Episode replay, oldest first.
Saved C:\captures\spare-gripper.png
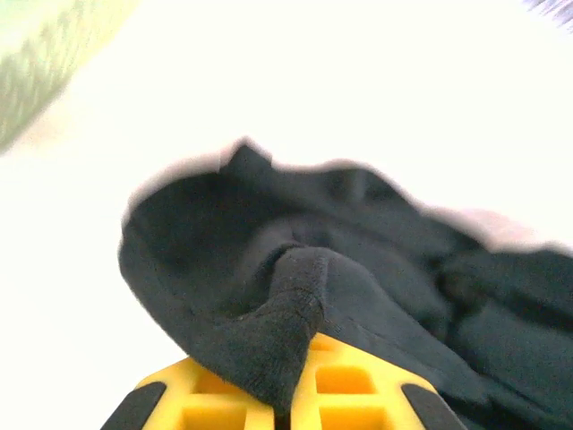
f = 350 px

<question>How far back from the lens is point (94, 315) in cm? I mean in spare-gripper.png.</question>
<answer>22.6 centimetres</answer>
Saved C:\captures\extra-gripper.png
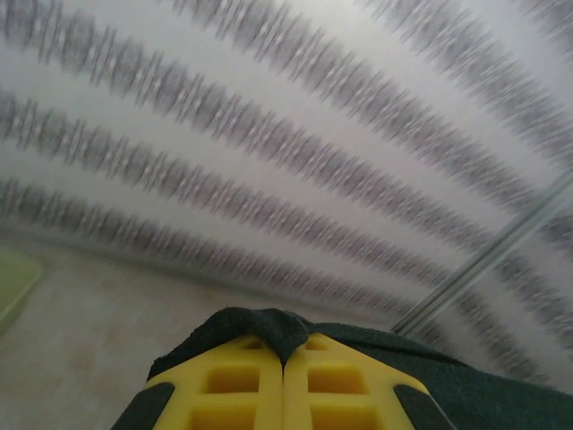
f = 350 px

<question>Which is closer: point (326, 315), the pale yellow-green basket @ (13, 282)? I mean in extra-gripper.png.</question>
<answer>the pale yellow-green basket @ (13, 282)</answer>
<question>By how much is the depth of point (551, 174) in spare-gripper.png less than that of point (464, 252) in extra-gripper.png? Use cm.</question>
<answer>40.7 centimetres</answer>
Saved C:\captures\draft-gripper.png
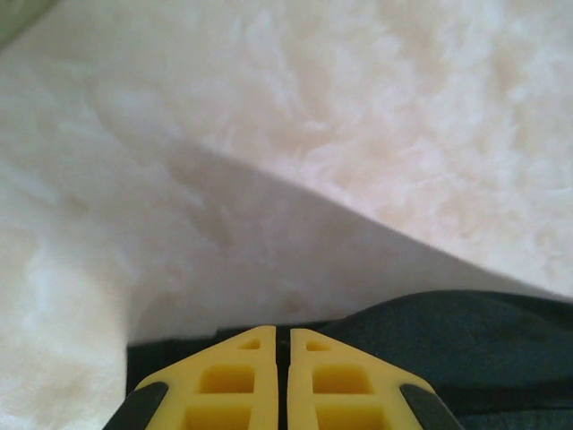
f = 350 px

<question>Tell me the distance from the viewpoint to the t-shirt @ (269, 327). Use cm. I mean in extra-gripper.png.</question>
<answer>7.9 centimetres</answer>
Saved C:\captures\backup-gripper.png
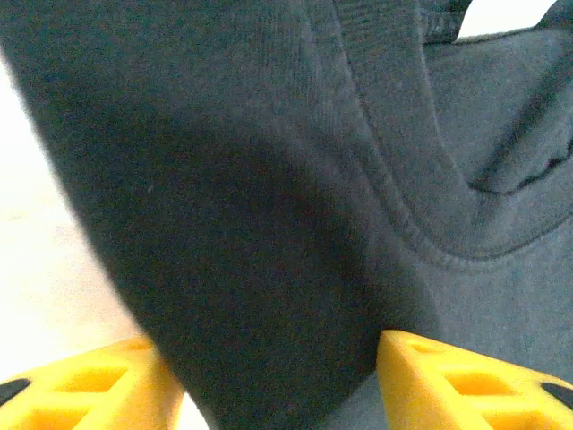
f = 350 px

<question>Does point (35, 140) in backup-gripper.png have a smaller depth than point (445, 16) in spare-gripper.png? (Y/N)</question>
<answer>Y</answer>
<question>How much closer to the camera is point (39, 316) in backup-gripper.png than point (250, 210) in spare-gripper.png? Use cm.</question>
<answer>18.2 centimetres</answer>
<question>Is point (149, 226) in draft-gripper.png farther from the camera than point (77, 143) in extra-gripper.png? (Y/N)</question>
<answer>N</answer>
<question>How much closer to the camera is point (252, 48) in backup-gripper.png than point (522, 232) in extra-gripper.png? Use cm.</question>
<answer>73.6 centimetres</answer>
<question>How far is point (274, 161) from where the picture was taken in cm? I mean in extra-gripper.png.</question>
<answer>60.2 centimetres</answer>
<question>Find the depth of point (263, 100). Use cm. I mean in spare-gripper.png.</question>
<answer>32.4 centimetres</answer>
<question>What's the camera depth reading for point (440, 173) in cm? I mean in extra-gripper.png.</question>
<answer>69.8 centimetres</answer>
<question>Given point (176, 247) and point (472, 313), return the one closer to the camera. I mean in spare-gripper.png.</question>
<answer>point (176, 247)</answer>
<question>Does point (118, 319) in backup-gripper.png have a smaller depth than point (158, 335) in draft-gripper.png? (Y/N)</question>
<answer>Y</answer>
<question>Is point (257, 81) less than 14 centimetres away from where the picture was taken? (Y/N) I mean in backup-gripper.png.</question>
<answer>Y</answer>
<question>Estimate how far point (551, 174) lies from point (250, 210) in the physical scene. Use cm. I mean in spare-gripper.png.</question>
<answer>43.3 centimetres</answer>
